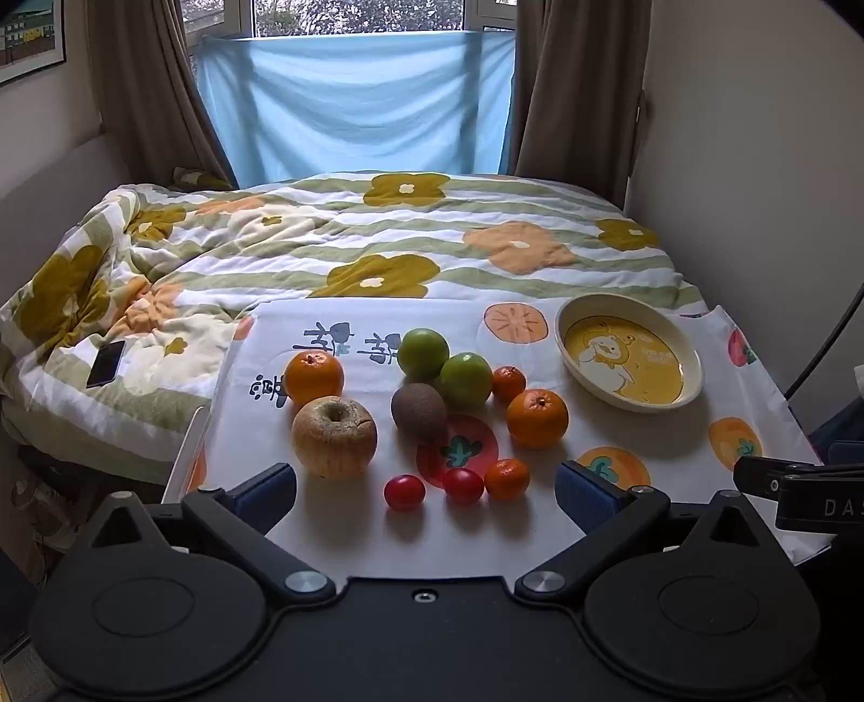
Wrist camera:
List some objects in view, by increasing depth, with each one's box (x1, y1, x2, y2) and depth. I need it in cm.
apple: [292, 396, 377, 478], 30.5 cm
red cherry tomato: [383, 474, 426, 512], 31.6 cm
orange fruit: [484, 458, 530, 501], 32.0 cm
red cherry tomato: [442, 468, 485, 505], 32.2 cm
orange fruit: [507, 389, 569, 448], 34.9 cm
brown kiwi: [391, 383, 447, 443], 36.2 cm
orange fruit: [282, 350, 344, 407], 37.3 cm
green lime: [438, 353, 493, 407], 37.9 cm
orange fruit: [492, 366, 526, 404], 39.7 cm
green lime: [397, 328, 449, 381], 40.1 cm
yellow bear plate: [556, 294, 703, 412], 46.1 cm
orange fruit: [484, 302, 549, 344], 50.0 cm
black smartphone: [86, 340, 125, 389], 67.1 cm
floral bedspread: [0, 173, 705, 483], 70.6 cm
brown curtain: [510, 0, 651, 207], 106.5 cm
light blue cloth: [196, 31, 515, 187], 131.9 cm

